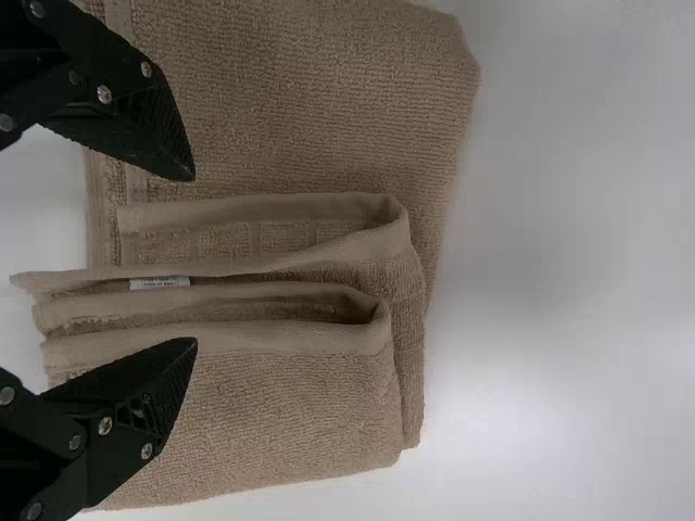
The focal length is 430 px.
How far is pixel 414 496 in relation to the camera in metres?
0.309

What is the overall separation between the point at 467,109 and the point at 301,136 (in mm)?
88

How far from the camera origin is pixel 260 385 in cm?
20.6

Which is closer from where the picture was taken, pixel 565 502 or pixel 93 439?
pixel 93 439

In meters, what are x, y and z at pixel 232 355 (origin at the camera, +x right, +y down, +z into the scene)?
(-0.057, 0.047, 0.203)

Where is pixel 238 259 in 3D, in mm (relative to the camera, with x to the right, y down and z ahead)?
(-55, 1, 208)

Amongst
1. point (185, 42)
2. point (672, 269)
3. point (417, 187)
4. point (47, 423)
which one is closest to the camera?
point (47, 423)

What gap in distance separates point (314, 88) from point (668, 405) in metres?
0.369

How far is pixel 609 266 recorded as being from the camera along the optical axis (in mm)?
291

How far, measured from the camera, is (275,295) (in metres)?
0.209

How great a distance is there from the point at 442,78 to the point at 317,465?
20.5cm

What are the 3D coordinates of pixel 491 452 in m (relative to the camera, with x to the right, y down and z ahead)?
(0.103, 0.144, 0.314)

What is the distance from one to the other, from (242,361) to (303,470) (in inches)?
2.67

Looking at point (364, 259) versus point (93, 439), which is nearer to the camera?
point (93, 439)

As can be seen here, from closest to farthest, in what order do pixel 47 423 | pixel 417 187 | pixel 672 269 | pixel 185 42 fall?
pixel 47 423
pixel 185 42
pixel 417 187
pixel 672 269

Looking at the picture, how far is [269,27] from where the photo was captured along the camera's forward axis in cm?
18.6

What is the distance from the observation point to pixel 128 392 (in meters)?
0.122

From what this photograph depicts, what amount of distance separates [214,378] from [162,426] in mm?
66

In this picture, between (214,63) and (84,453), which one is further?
(214,63)

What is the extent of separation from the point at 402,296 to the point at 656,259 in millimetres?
206

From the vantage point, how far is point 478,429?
1.002ft

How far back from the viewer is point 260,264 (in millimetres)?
203

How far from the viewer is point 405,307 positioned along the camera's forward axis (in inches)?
8.73
